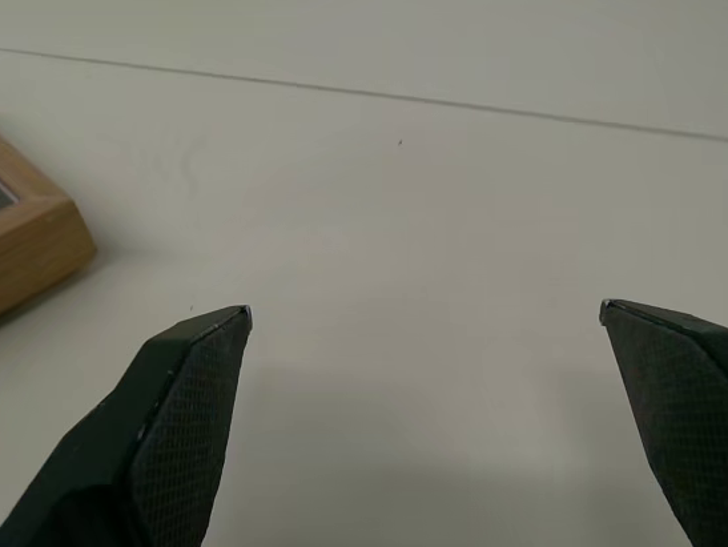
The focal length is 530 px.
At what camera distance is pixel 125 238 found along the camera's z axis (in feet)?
0.55

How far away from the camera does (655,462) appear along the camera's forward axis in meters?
0.08

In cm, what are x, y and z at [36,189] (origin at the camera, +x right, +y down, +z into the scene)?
(-9.0, -2.3, 14.5)

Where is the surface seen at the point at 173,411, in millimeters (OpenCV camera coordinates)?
(-24, 18, 67)

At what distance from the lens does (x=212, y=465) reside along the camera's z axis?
8.1 cm

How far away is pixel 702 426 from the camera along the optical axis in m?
0.07

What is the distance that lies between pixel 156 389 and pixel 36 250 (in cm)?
10.2

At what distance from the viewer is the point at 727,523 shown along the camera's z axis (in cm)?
6.5

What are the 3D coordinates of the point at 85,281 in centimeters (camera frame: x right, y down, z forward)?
(-8.2, 0.2, 15.7)

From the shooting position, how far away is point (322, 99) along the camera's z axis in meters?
0.22

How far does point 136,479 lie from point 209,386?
2.2 cm

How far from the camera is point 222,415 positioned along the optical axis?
0.284 feet

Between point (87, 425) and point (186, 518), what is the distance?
1.9 cm

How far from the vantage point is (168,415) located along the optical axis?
6.6 centimetres

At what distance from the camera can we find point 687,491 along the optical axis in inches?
2.89

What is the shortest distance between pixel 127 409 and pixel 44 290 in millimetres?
110

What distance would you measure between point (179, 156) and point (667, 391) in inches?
6.85
